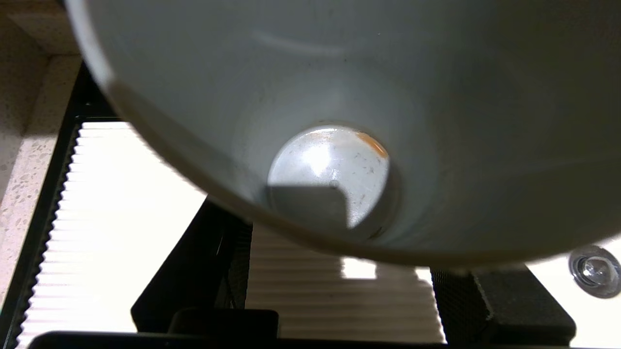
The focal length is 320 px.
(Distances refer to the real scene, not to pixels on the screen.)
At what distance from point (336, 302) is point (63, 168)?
159mm

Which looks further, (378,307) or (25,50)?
(25,50)

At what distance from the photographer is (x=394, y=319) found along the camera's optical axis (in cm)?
15.4

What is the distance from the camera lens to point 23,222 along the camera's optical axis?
22.2 cm

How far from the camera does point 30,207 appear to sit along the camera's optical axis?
22.6cm

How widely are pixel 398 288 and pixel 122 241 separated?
0.458 feet

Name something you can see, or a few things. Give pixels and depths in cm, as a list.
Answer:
- white ribbed top panel (97, 218): 15.9 cm

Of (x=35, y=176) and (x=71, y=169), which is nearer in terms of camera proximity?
(x=71, y=169)

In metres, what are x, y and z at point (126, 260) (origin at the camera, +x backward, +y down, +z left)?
(-0.152, 0.040, 0.090)

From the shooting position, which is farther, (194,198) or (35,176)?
(35,176)

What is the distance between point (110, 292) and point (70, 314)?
1.9cm

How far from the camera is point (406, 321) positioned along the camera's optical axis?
154 mm

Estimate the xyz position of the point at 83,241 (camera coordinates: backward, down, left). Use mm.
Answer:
(-155, 31, 113)

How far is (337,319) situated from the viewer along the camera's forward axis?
15.5 cm

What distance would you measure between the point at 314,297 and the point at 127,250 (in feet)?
0.310

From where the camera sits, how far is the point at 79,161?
170 millimetres

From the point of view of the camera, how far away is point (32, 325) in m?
0.141

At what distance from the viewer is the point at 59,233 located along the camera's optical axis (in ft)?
0.513
